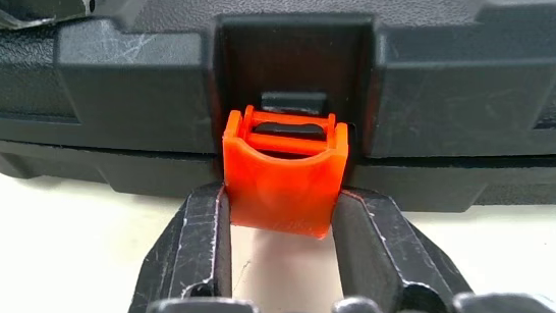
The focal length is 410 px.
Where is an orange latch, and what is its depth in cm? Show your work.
Pixel: (284, 190)
Opposite edges: (224, 165), (341, 177)
Apparent span = sqrt((341 - 224)**2 + (177 - 165)**2) = 118 px
True span ~ 2.6 cm
Depth = focal length * true span / apparent span = 410 * 2.6 / 118 = 9.0 cm
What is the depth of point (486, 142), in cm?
9.1
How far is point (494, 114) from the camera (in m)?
0.084
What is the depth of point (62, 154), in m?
0.122
